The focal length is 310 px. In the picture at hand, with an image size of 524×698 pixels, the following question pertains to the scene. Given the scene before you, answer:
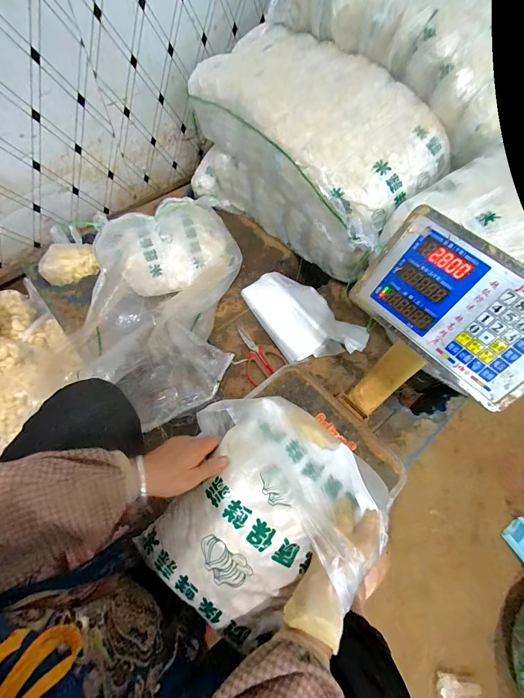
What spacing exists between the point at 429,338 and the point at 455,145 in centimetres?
47.7

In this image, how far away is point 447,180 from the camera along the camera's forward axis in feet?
1.887

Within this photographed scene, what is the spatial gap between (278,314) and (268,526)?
19.21 inches

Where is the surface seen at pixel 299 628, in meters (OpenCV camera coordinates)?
(0.036, 0.266, 0.296)

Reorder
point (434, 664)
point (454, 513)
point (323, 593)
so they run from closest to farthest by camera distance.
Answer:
point (323, 593) → point (434, 664) → point (454, 513)

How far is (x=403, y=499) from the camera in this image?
760mm

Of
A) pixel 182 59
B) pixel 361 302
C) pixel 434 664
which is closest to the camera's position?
pixel 361 302

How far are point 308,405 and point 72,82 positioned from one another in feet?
3.080

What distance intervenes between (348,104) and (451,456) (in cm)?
83.2

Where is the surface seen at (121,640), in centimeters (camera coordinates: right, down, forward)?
(-15.6, 32.3, 34.5)

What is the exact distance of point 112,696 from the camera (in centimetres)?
30.3

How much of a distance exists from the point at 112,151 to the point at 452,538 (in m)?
1.355

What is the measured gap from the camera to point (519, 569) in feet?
2.296

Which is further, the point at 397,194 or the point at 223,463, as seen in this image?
the point at 397,194

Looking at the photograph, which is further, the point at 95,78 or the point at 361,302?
the point at 95,78

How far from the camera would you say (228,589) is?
0.362 meters

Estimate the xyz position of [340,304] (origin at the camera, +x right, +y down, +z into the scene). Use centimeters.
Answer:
(20.9, -12.0, 83.4)

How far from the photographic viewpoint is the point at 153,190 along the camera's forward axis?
3.545 feet

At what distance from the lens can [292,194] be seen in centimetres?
71.2

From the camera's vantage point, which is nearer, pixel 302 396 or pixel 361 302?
pixel 361 302

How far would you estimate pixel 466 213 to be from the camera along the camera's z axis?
530 millimetres

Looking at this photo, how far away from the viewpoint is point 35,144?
775 millimetres

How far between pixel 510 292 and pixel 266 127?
1.915 feet
